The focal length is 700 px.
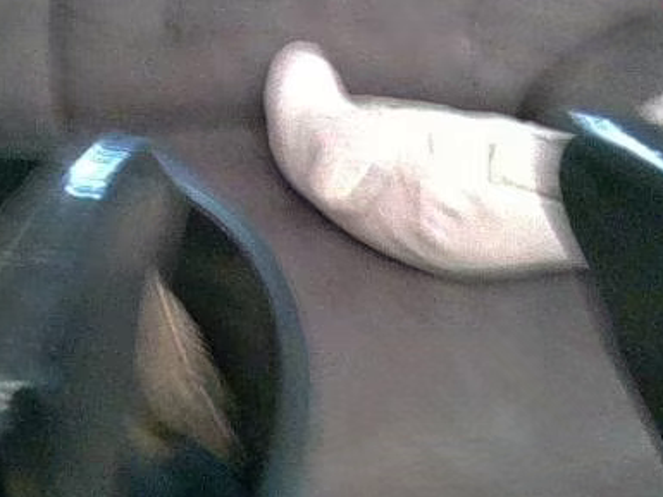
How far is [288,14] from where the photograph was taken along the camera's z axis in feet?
2.93

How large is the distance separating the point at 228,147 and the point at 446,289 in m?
0.34

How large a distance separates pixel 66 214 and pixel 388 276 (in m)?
0.67

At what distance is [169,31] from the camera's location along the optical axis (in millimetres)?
879

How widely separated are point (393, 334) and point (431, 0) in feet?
1.58

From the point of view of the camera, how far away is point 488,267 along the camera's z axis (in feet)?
2.36

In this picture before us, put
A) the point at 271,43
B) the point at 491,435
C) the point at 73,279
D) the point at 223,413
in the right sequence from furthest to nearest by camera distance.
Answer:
the point at 271,43
the point at 491,435
the point at 223,413
the point at 73,279

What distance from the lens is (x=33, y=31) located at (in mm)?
861

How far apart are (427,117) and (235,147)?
10.33 inches

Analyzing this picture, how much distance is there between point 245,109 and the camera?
3.037 feet

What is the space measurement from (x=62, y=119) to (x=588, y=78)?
0.71m

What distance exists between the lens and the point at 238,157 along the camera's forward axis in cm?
86.1

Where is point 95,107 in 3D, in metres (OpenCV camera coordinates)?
(-0.317, -0.190, 0.908)

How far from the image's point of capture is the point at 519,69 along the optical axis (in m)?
0.99

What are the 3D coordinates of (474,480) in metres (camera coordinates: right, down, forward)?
(0.132, 0.214, 0.692)

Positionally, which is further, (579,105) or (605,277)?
(579,105)

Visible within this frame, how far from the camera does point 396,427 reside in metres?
0.67

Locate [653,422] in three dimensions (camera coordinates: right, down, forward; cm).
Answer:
(3.7, 2.0, 8.8)

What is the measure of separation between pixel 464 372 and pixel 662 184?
2.041 ft

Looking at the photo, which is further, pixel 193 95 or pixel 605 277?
pixel 193 95

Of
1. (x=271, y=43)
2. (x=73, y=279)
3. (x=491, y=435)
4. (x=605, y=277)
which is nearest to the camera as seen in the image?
(x=73, y=279)

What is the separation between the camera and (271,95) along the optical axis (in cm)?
87.2
